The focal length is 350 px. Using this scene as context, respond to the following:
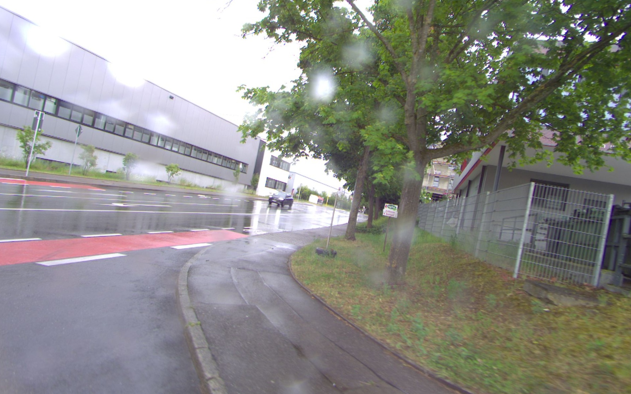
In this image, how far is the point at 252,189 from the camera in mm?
55211

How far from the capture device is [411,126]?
19.5ft

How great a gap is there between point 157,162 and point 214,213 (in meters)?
21.7

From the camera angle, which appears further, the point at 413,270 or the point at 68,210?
the point at 68,210

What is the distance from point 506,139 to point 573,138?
1.22 m

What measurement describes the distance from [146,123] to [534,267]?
118ft

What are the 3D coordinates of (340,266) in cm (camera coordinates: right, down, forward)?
(60, 161, 836)

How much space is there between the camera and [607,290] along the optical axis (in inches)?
197

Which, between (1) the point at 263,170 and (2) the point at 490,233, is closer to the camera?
(2) the point at 490,233

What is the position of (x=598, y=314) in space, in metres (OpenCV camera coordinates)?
(3.19, 1.28, 3.92)

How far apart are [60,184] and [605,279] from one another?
21854 mm

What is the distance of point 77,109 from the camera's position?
3253cm

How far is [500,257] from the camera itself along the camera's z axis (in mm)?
7684

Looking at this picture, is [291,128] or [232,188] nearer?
[291,128]

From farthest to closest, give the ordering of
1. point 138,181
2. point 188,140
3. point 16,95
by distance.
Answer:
1. point 188,140
2. point 138,181
3. point 16,95

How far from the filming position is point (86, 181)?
68.4 feet

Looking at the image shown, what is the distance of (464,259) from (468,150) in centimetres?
288

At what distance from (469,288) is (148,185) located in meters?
26.5

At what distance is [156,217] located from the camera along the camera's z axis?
13.2 meters

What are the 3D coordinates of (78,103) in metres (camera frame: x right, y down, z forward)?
(-19.55, -7.42, 28.49)

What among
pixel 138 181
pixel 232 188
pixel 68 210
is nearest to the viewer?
pixel 68 210

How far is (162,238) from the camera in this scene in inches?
368

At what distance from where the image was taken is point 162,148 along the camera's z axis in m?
37.1
